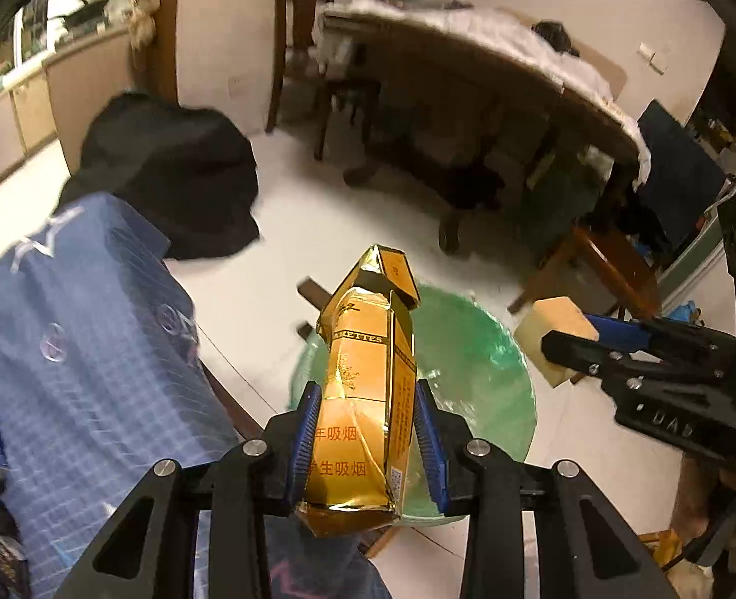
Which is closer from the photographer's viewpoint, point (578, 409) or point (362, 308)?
point (362, 308)

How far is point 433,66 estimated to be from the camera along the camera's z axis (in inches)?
23.05

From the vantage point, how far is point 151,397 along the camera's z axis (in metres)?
0.181

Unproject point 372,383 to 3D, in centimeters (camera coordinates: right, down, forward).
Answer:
(0.1, 2.6, 9.4)

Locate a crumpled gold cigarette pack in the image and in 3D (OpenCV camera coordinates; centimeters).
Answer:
(368, 380), at (0.0, 2.5, 9.4)

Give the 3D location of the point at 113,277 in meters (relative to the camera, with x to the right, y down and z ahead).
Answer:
(-0.249, -0.024, 0.225)

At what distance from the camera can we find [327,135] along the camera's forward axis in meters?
1.478

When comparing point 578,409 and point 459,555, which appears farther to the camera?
point 578,409

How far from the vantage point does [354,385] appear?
0.304ft

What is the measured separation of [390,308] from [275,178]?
1237 millimetres

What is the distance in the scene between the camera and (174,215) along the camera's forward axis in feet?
2.578

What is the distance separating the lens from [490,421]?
309mm

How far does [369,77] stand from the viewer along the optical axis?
0.717 meters

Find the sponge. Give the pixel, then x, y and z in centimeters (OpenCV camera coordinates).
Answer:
(561, 316), at (10.4, 0.8, 14.1)

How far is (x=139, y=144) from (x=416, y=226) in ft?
3.479

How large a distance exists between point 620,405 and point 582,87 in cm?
78.4

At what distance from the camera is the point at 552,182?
109.3 centimetres

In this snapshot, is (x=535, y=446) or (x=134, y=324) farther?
(x=535, y=446)

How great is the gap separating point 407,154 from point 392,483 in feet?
3.956
